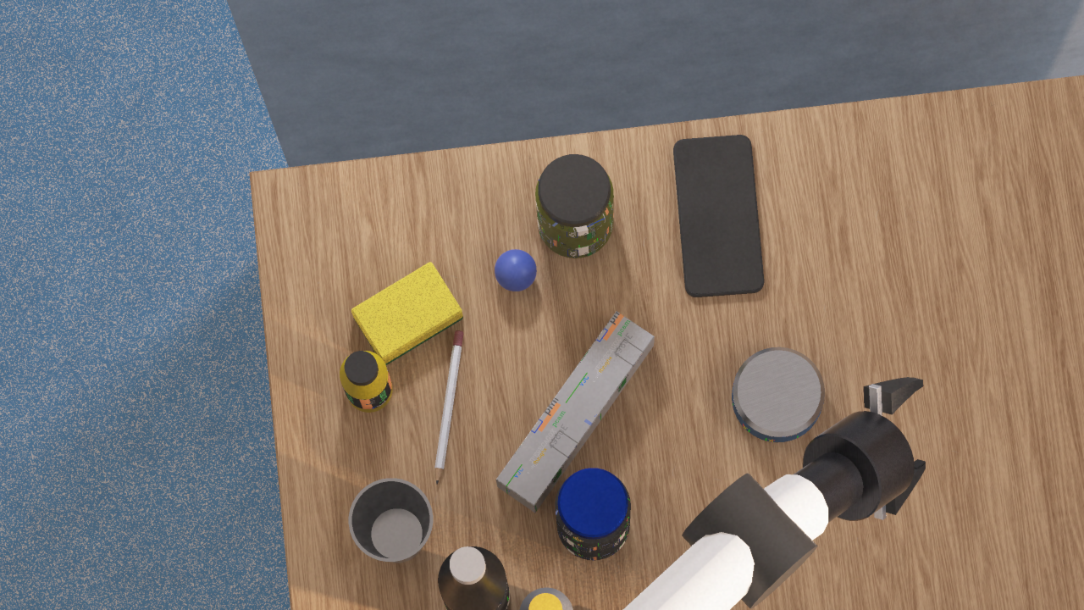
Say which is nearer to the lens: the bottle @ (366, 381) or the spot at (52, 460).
the bottle @ (366, 381)
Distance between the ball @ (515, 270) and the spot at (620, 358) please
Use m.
0.13 meters
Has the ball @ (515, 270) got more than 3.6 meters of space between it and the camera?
no
